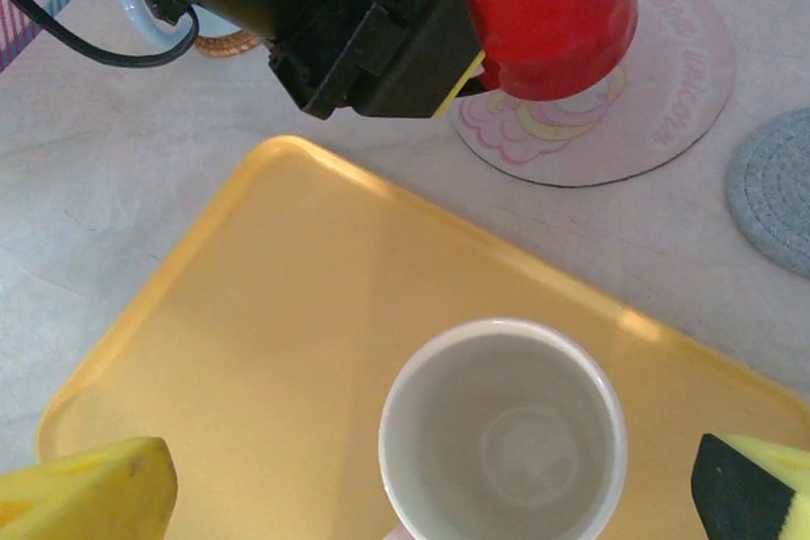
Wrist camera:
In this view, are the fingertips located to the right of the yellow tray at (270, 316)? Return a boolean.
True
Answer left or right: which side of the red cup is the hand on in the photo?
Left
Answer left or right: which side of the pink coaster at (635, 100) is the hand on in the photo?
Left
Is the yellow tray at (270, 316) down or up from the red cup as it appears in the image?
Down
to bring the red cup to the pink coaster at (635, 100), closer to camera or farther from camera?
Farther
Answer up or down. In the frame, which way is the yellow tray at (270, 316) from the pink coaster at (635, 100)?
Down
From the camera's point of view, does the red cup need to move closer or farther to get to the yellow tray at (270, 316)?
Farther
